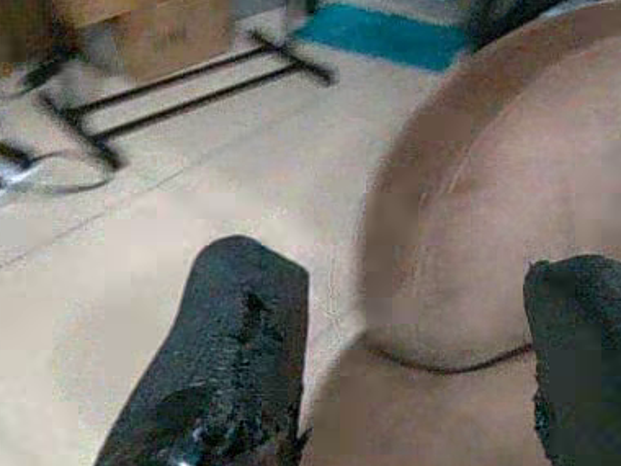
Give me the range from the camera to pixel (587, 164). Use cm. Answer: 56.7
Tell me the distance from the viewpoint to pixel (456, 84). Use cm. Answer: 58.1
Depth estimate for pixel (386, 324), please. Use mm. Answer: 605
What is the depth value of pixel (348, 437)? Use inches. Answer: 23.7
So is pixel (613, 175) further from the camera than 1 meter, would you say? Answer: No
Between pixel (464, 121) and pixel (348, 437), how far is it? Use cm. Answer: 29.8
